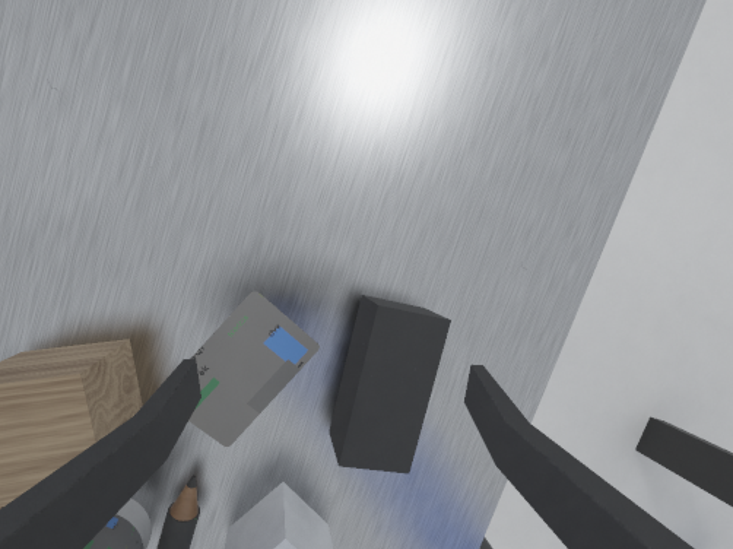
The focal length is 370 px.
The image puts the block @ (386, 384) at a depth of 19.7 centimeters.
From the card @ (247, 367) to point (675, 343) it is 170.9 centimeters.
For point (453, 253) versus point (367, 320), the deeper object is point (453, 253).
The z-distance from the camera to point (161, 364) is 20.1 centimeters.
The card @ (247, 367) sits 21.2 centimeters from the camera.
